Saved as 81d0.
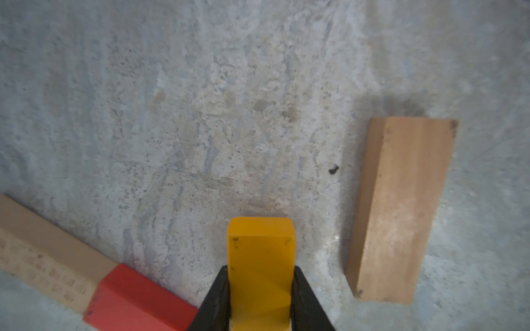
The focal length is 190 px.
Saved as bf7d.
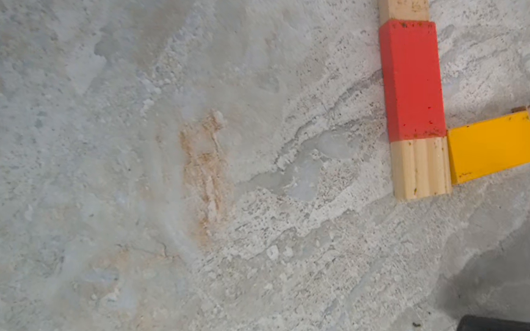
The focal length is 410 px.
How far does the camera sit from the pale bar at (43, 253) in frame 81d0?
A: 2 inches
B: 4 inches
B
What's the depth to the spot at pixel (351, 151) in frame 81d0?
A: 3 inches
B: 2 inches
A
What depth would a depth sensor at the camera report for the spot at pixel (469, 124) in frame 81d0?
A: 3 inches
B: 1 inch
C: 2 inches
A
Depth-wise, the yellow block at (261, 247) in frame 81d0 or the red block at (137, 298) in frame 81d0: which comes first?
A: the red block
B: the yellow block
B
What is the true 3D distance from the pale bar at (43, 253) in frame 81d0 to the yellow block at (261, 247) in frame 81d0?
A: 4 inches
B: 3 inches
A
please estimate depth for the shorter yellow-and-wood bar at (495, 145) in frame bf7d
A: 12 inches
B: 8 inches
B
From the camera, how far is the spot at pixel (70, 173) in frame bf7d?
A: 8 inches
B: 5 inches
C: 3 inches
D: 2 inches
A
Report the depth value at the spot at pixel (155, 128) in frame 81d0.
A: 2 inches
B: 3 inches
B
